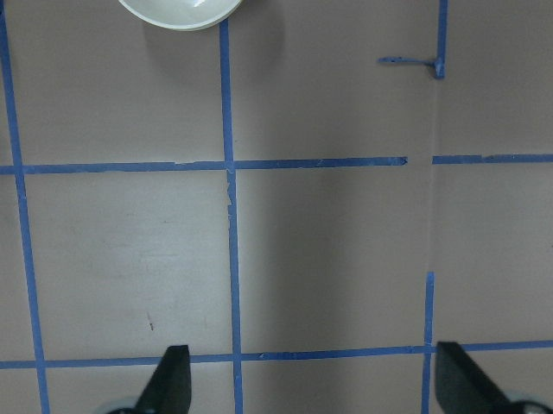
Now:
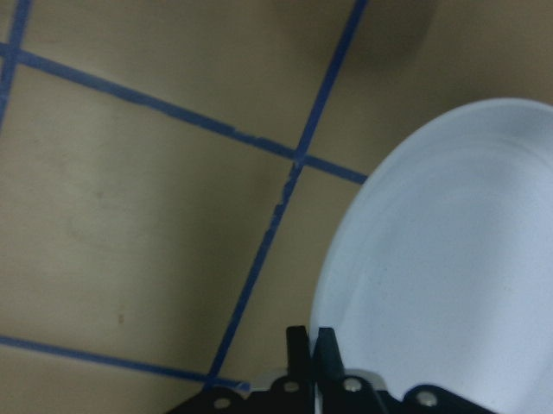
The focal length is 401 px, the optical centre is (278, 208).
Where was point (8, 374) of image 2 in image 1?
[90, 392]
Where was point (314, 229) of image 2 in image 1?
[264, 213]
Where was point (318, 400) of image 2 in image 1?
on the gripper
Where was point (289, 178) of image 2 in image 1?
[227, 181]
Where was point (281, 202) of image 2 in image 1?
[229, 201]
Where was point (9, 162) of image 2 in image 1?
[40, 240]
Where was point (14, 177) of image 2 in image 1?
[47, 248]
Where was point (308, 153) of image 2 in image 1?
[233, 157]
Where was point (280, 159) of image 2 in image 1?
[215, 170]
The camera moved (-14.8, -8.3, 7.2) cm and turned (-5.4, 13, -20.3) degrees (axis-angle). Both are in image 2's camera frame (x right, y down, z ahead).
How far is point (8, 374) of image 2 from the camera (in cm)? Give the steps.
Same point in image 1: (90, 392)
Lens distortion: small
Without the rotation = (90, 392) rotated by (5.4, -13, 20.3) degrees = (-82, 272)
Parallax in y = 272 - 374 = -102 px
Pixels from centre = 272 - 208 = 64 px
Depth = (focal length * move down - pixels from centre * move ahead) / parallax = (401 * (-8.3) - 64 * 7.2) / (-102) = (-3328.3 - 460.8) / (-102) = -3789.1 / (-102) = 37.1 cm
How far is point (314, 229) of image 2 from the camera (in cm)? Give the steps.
Same point in image 1: (264, 213)
Lens distortion: small
Without the rotation = (264, 213) rotated by (5.4, -13, 20.3) degrees = (178, 153)
Parallax in x = 178 - 314 = -136 px
Pixels from centre = 178 - 278 = -100 px
Depth = (focal length * move right - pixels from centre * move ahead) / parallax = (401 * (-14.8) - (-100) * 7.2) / (-136) = (-5934.8 - (-720)) / (-136) = -5214.8 / (-136) = 38.3 cm
